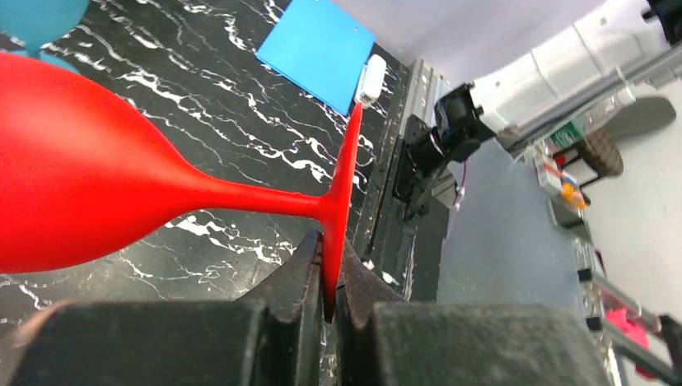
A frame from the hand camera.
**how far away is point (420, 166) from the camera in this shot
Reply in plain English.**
Point (420, 166) appears at a camera distance of 22.7 inches.

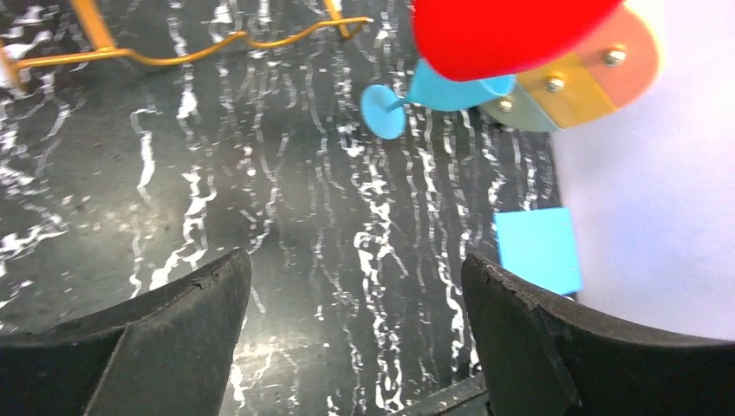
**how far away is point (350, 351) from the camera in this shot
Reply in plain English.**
Point (350, 351) appears at a camera distance of 16.4 inches.

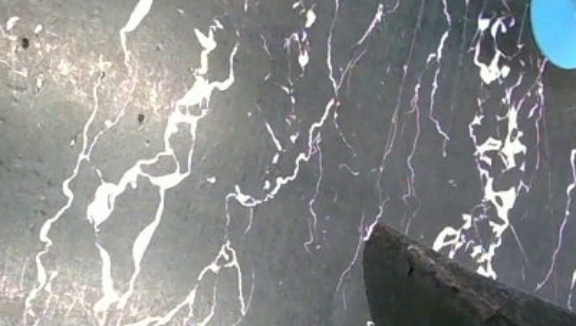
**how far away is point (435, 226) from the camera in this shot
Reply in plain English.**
Point (435, 226) appears at a camera distance of 15.6 inches.

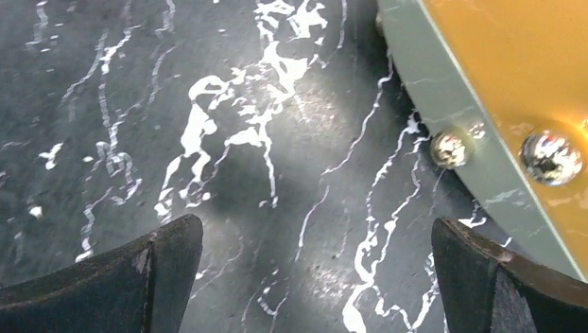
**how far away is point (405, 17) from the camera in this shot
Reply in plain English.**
Point (405, 17) appears at a camera distance of 7.7 inches.

